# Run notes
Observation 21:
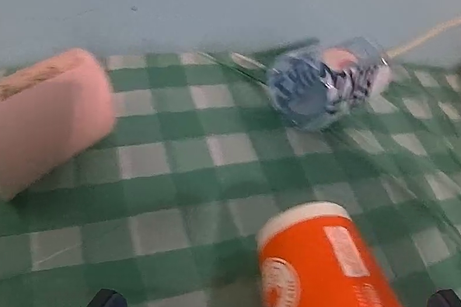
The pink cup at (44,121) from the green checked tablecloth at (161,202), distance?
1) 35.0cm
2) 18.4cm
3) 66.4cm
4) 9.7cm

4

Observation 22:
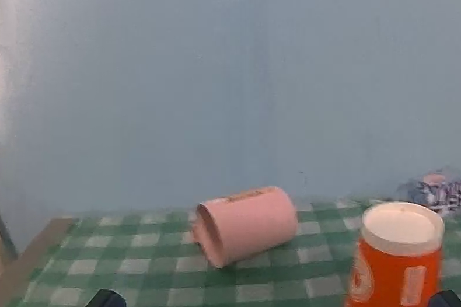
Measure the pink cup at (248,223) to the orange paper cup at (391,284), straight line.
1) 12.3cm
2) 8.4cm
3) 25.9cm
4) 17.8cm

4

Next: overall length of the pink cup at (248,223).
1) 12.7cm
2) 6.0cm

1

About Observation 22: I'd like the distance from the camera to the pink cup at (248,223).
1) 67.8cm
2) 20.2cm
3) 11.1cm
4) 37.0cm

4

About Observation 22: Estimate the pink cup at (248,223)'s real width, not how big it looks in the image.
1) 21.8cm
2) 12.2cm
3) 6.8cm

3

